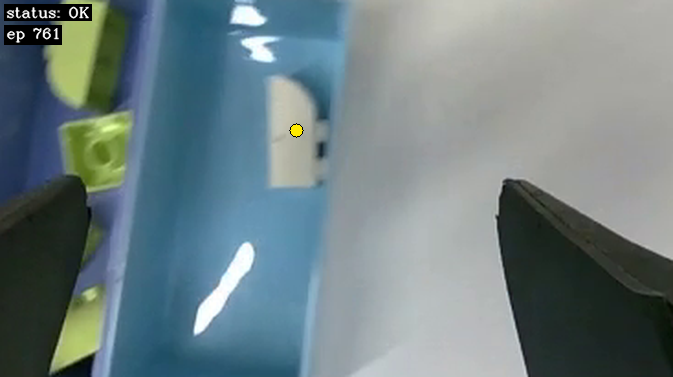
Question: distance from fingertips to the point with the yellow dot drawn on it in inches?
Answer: approximately 6.1 in

